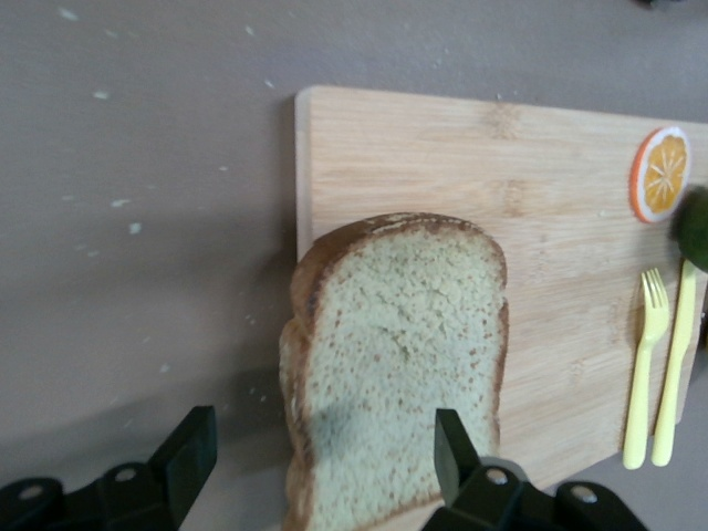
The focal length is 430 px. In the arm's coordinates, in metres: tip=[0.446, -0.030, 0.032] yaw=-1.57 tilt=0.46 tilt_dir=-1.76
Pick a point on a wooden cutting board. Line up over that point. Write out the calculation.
Wooden cutting board: at (537, 174)
Spot straight below the gripper: (319, 411)
Offset right in the image ≈ 0.129 m
Offset up in the image ≈ 0.093 m
Image right, in the arm's axes = (cos(yaw), sin(yaw)) = (cos(-1.57), sin(-1.57)) = (0.001, -1.000)
Image up, in the arm's axes = (-sin(yaw), cos(yaw)) = (1.000, 0.001)
Move = offset right × image right + offset up × image up = 0.129 × (0.001, -1.000) + 0.093 × (1.000, 0.001) = (0.093, -0.129) m
New position = tip + move = (0.446, -0.030) + (0.093, -0.129) = (0.539, -0.159) m
Distance to move = √(0.093² + (-0.129)²) = 0.159 m
Lined up to begin with (within 0.02 m)? 0.159 ≥ 0.02, so no
